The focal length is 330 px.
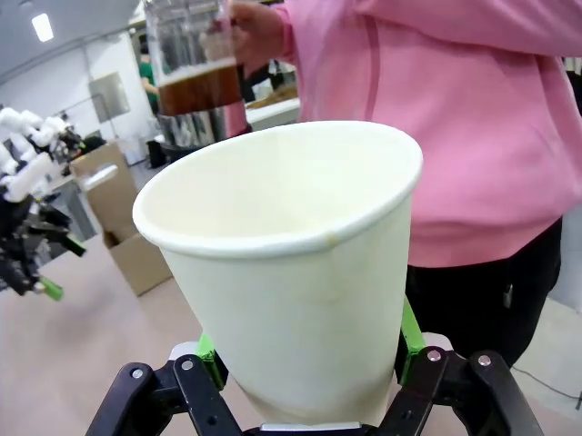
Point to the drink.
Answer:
[195,88]

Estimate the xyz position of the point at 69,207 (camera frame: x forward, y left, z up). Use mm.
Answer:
(1758, 1397, 113)

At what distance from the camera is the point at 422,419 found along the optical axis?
2.71 inches

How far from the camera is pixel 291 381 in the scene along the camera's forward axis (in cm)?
8.5

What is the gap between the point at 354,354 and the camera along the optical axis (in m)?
0.081

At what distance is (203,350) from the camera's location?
10.7 cm

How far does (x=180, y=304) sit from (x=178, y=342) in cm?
7.4

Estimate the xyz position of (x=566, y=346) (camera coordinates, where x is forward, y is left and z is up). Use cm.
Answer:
(93.0, -110.5, -48.8)

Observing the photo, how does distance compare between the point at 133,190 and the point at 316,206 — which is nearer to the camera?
the point at 316,206

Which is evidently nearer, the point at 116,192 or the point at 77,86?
the point at 116,192

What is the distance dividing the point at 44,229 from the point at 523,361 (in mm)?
1473

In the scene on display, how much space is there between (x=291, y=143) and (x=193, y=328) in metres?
0.336

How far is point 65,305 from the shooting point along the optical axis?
49.9cm

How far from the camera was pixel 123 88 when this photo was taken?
5133 millimetres

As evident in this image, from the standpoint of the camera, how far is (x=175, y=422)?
0.890ft

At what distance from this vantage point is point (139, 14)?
181.89 inches

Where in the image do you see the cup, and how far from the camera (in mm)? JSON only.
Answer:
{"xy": [292, 272], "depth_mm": 61}

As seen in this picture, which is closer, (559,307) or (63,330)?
(63,330)
